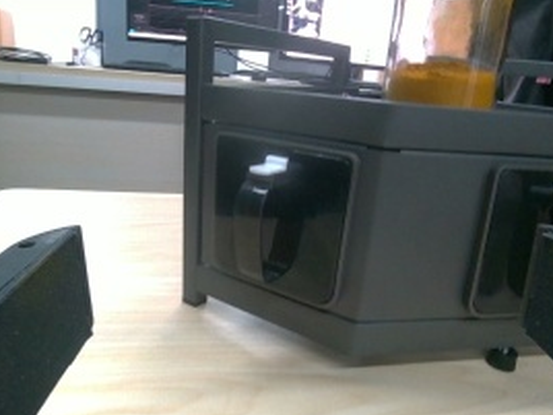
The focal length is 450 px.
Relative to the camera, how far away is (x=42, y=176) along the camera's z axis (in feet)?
4.899

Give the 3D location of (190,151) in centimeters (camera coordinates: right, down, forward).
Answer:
(-4.9, -3.2, 25.7)

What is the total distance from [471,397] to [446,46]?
0.186m

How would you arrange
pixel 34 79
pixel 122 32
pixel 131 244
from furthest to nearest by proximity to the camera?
1. pixel 122 32
2. pixel 34 79
3. pixel 131 244

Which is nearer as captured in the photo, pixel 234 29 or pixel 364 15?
pixel 234 29

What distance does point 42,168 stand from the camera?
4.872ft

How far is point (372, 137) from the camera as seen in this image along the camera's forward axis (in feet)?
0.673

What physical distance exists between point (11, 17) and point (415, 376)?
12.527ft

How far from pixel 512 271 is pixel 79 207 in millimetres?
397

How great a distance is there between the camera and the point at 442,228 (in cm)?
22.6

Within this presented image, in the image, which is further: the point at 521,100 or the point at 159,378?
the point at 521,100

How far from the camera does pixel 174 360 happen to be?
0.788ft

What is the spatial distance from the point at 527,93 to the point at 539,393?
1.488 meters

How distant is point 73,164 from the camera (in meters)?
1.510

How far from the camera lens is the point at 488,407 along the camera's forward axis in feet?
0.751

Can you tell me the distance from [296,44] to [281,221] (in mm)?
162

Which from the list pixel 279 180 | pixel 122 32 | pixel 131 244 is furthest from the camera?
pixel 122 32

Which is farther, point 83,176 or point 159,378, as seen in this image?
point 83,176

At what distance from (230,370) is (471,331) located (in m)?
0.134

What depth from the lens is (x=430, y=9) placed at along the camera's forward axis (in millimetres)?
240

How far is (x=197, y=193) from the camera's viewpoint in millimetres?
261

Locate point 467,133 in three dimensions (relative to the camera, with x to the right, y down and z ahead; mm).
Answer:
(89, -35, 213)

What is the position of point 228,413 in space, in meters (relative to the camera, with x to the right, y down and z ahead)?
(-0.023, 0.096, 0.207)
